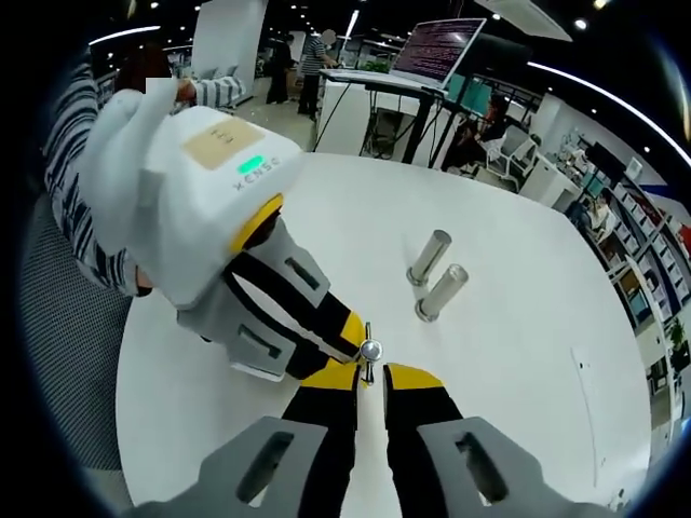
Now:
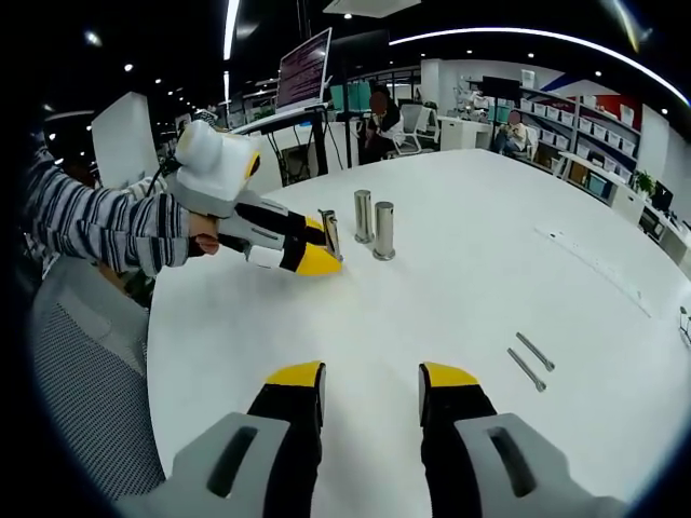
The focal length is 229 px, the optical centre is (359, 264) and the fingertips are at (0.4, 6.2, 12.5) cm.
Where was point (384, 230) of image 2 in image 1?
[442, 295]
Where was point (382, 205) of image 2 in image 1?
[456, 272]
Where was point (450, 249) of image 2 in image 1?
[490, 339]
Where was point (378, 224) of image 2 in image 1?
[441, 287]
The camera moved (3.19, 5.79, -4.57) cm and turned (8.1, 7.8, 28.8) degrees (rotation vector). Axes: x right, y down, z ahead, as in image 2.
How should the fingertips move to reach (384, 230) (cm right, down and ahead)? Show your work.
In image 1: (442, 295)
Lens distortion: small
Corrected for the turn = (442, 295) rotated by (-8.1, -7.8, -28.8) degrees = (423, 290)
Disparity in y = 290 - 230 = 60 px
Pixels from centre = 290 - 264 = 26 px
Depth = (focal length * move down - pixels from centre * move ahead) / disparity = (229 * 5.79 - 26 * (-4.57)) / 60 = (1325.91 - (-118.82)) / 60 = 1444.73 / 60 = 24.1 cm
Right of the camera = (x - centre x) * depth / focal length = (384 - 359) * 24.1 / 229 = 2.6 cm
Down from the camera = (y - centre y) * depth / focal length = (230 - 264) * 24.1 / 229 = -3.6 cm
From the fingertips = (right, down, depth) - fingertips = (2.6, -3.6, 24.1) - (0.4, 6.2, 12.5) = (2.2, -9.8, 11.6) cm
Between the fingers? no
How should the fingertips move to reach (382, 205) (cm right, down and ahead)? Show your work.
In image 1: (456, 272)
Lens distortion: small
Corrected for the turn = (456, 272) rotated by (-8.1, -7.8, -28.8) degrees = (422, 264)
Disparity in y = 264 - 205 = 59 px
Pixels from centre = 264 - 264 = 0 px
Depth = (focal length * move down - pixels from centre * move ahead) / disparity = (229 * 5.79 - 0 * (-4.57)) / 59 = (1325.91 - 0) / 59 = 1325.91 / 59 = 22.5 cm
Right of the camera: about 2.4 cm
Down from the camera: about -5.9 cm
From the fingertips = (right, down, depth) - fingertips = (2.4, -5.9, 22.5) - (0.4, 6.2, 12.5) = (2.0, -12.1, 10.0) cm
Between the fingers? no
